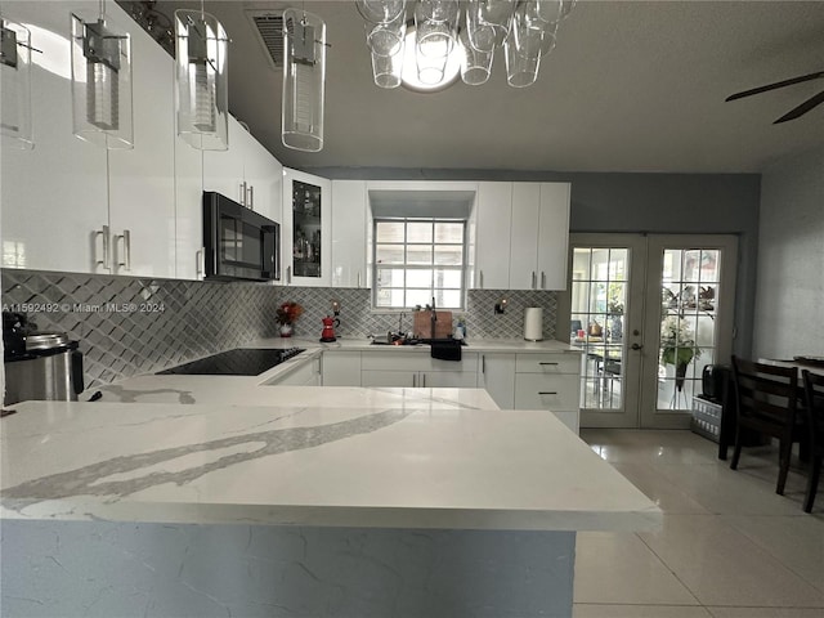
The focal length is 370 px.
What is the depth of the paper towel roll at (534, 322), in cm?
343.2
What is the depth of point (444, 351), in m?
2.98
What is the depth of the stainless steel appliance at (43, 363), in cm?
110.4
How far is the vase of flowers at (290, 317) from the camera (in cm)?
347.3
